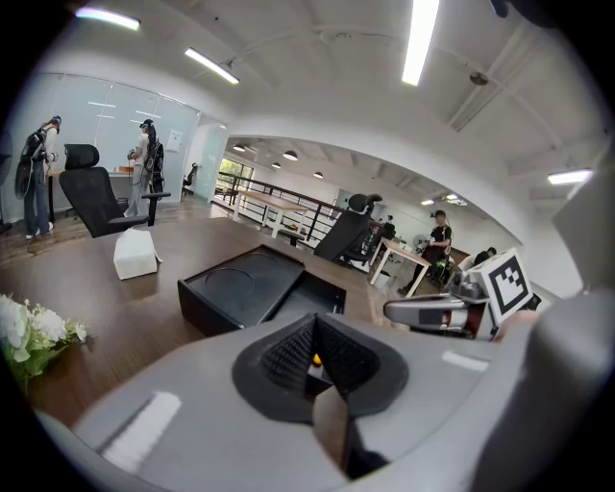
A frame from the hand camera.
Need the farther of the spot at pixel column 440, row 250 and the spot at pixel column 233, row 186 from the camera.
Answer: the spot at pixel column 233, row 186
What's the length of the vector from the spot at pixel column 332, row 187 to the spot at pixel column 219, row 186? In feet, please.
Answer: 11.4 ft
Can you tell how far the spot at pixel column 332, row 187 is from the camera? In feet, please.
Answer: 13.5 ft
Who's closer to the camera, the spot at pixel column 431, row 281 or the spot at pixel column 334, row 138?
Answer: the spot at pixel column 334, row 138
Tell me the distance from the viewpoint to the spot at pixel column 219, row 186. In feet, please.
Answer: 12.8 ft
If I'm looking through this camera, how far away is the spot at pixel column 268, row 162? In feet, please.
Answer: 14.4 ft
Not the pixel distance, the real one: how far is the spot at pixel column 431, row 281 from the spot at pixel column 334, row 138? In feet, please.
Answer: 14.7 ft
